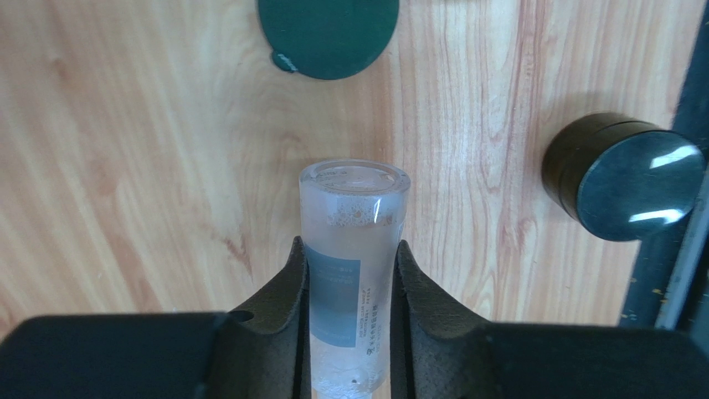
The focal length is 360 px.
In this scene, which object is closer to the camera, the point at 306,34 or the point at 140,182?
the point at 306,34

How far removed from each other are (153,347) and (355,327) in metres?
0.108

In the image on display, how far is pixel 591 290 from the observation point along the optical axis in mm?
190

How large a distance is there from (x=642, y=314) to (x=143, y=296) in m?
0.296

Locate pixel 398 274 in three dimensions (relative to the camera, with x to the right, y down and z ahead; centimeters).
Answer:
(1.1, 2.1, 10.6)

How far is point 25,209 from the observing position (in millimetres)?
183

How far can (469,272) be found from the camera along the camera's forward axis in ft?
0.616

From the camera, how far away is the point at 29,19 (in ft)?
0.477

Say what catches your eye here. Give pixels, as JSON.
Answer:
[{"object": "clear tube", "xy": [354, 208]}]

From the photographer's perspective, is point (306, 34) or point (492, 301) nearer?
point (306, 34)

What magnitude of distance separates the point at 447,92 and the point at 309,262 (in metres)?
0.090

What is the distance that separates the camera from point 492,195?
169 millimetres

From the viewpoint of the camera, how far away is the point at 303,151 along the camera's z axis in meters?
0.164

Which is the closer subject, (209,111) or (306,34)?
(306,34)

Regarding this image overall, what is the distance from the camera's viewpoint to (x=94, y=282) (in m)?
0.201

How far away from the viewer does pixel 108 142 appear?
166 mm

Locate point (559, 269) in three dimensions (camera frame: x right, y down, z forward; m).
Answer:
(0.104, 0.034, 0.185)

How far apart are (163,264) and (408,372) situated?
16.3cm
